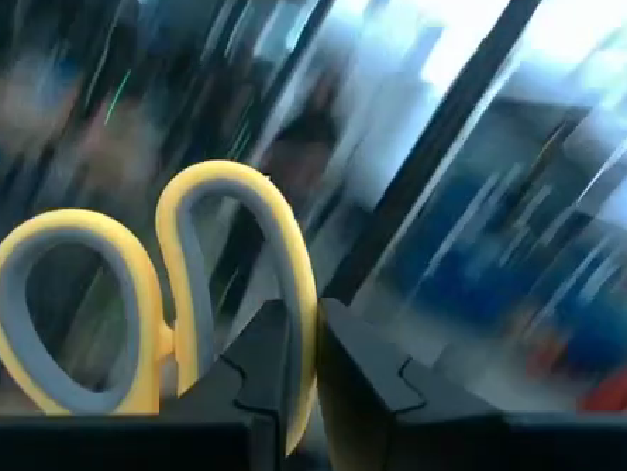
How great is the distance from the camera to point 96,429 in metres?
0.033

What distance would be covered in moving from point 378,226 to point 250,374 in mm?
609

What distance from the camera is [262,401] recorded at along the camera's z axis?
60mm

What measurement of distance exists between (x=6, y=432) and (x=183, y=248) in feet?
0.242

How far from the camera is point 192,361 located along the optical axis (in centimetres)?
10.0

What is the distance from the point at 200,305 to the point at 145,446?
72 mm

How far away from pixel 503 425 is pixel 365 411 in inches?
1.28

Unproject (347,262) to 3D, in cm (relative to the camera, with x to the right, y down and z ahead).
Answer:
(4.7, 4.0, 67.5)

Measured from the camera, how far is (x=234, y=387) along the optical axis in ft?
0.208

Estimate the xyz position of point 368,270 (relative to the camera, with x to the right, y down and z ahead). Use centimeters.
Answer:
(7.7, 5.0, 67.2)

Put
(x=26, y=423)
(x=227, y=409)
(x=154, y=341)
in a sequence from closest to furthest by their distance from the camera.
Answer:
(x=26, y=423), (x=227, y=409), (x=154, y=341)

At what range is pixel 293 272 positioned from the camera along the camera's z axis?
104 millimetres

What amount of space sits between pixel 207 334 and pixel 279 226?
0.030 meters

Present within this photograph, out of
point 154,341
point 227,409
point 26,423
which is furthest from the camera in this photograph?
point 154,341

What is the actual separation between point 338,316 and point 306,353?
0.035ft

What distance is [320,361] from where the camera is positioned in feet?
0.302

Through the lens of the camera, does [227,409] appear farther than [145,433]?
Yes

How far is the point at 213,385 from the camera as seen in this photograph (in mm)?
64

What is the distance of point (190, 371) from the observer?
99mm

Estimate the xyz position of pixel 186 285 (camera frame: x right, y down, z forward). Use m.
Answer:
(-0.029, 0.011, 0.102)

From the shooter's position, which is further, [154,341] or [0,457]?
[154,341]

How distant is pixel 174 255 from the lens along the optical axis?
103 mm
